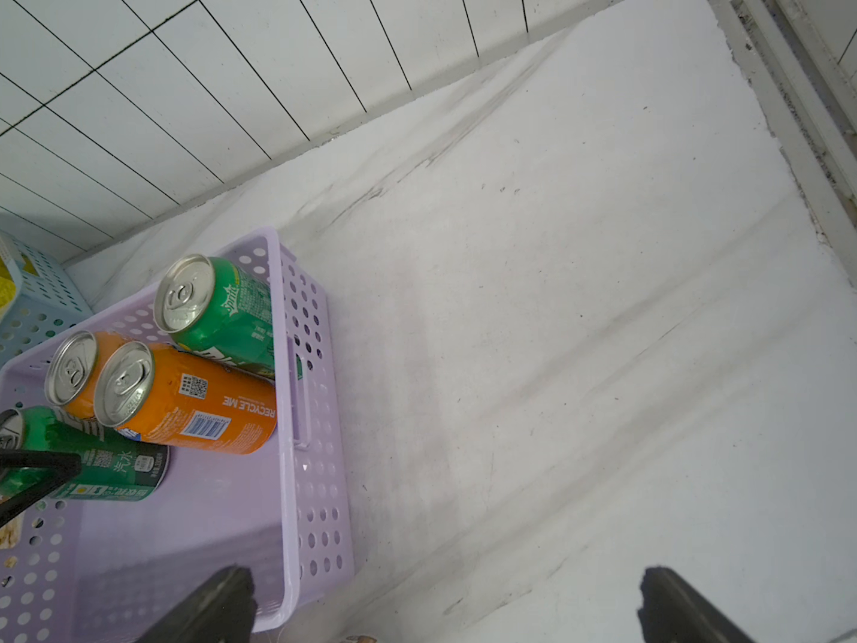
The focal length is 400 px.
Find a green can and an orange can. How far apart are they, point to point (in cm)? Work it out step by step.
Green can: pixel (212, 301), depth ~ 26.5 cm
Orange can: pixel (172, 398), depth ~ 26.6 cm
Difference in the image plane ~ 6.6 cm
Depth difference = 26.6 - 26.5 = 0.1 cm
Distance = sqrt(difference in the image plane**2 + depth difference**2) = sqrt(6.6**2 + 0.1**2) = 6.6 cm
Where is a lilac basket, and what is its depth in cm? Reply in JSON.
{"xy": [48, 607], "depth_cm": 36.8}
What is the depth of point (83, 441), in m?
0.321
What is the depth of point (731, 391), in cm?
24.5
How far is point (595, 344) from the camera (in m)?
0.281
